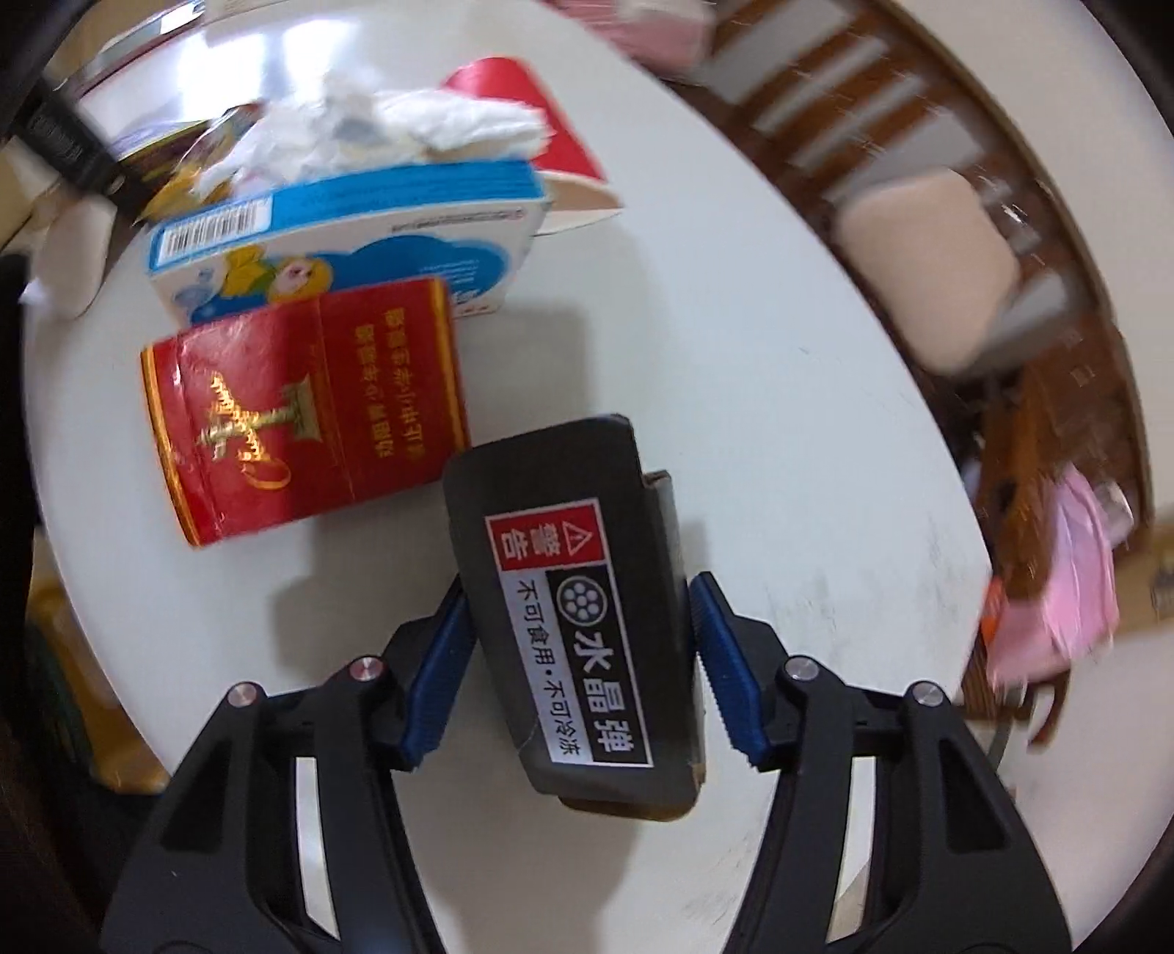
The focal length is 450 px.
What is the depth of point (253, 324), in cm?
8.2
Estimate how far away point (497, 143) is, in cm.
9.3
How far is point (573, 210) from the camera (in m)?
0.17
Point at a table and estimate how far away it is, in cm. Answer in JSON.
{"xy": [771, 368], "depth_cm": 21.2}
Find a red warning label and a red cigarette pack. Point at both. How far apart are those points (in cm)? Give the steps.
Red warning label: pixel (546, 535), depth ≈ 9.1 cm
Red cigarette pack: pixel (309, 412), depth ≈ 9.3 cm
Difference in the image plane ≈ 6.5 cm
Depth difference = 9.3 - 9.1 = 0.2 cm
Distance = √(difference in the image plane² + depth difference²) = √(6.5² + 0.2²) = 6.5 cm
